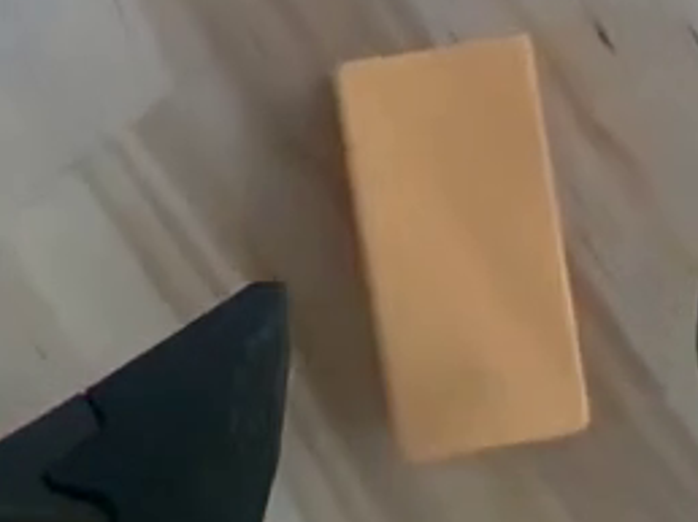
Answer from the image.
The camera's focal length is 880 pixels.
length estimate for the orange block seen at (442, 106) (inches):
2.4
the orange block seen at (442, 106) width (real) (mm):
30
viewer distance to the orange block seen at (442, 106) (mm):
132
